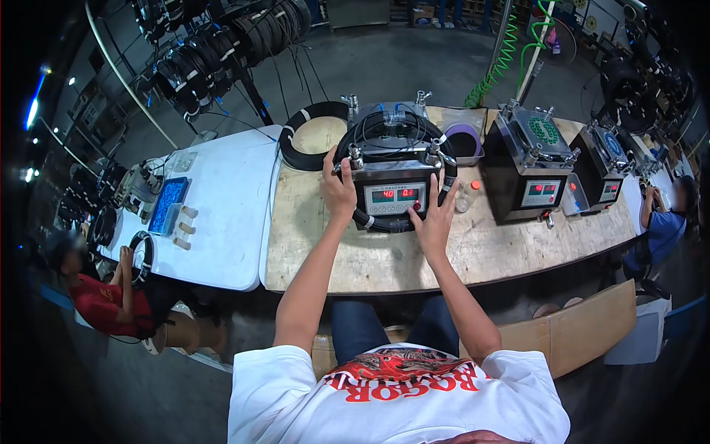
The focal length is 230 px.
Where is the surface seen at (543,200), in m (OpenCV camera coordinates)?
(0.536, -0.021, 0.553)

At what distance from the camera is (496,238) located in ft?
2.108

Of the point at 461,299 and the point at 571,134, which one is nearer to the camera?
the point at 461,299

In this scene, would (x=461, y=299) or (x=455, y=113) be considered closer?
(x=461, y=299)

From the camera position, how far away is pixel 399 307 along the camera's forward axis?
117.1cm

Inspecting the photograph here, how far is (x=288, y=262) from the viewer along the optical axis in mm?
659

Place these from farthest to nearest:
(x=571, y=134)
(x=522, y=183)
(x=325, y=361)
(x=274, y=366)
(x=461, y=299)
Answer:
(x=571, y=134), (x=325, y=361), (x=522, y=183), (x=461, y=299), (x=274, y=366)

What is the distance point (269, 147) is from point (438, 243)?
0.804m

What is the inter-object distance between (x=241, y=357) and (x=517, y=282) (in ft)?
4.714

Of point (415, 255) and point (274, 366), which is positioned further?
point (415, 255)

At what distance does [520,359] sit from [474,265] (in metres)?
0.376

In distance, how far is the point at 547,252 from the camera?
60.1cm

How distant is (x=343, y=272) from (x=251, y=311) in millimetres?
1092

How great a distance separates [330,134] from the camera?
0.863m

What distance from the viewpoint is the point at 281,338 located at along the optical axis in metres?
0.302

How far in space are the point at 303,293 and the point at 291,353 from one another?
122 mm

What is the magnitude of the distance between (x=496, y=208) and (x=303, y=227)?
2.087 ft

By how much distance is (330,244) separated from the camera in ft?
1.484

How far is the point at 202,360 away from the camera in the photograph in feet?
3.611

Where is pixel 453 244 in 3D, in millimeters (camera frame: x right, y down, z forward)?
(253, 115, 651)

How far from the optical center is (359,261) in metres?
0.650

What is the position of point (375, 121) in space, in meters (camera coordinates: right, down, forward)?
(0.012, -0.180, 0.456)

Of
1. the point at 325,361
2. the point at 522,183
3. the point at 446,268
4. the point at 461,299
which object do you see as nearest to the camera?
the point at 461,299
